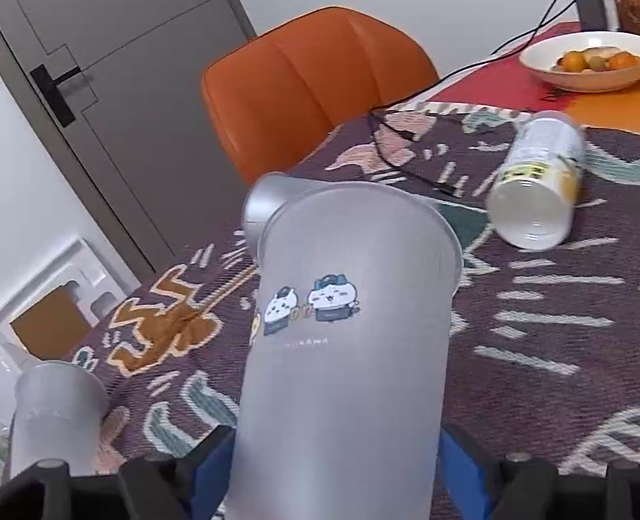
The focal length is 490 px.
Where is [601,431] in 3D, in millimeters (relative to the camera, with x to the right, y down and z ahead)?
(149, 87, 217)

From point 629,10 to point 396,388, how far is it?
2.720 feet

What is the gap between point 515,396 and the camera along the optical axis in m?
0.259

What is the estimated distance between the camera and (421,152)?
54.0 cm

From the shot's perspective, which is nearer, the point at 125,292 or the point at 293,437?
the point at 293,437

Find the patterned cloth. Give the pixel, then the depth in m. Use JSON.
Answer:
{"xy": [610, 353], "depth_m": 0.251}

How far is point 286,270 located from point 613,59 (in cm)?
59.3

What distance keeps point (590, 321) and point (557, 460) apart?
100 mm

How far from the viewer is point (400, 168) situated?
49.9cm

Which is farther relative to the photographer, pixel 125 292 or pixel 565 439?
pixel 125 292

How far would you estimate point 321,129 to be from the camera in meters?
0.922

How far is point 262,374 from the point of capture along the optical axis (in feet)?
0.458

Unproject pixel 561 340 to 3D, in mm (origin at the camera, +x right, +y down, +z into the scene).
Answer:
(149, 47, 274)

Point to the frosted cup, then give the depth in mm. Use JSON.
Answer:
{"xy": [346, 353], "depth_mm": 133}

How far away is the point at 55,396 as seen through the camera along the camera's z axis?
0.341 meters

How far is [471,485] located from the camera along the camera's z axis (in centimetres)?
10.0

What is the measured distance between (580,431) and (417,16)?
1227 millimetres

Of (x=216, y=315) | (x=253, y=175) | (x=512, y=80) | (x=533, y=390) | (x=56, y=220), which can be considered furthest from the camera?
(x=56, y=220)

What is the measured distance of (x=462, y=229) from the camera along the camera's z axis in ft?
1.299
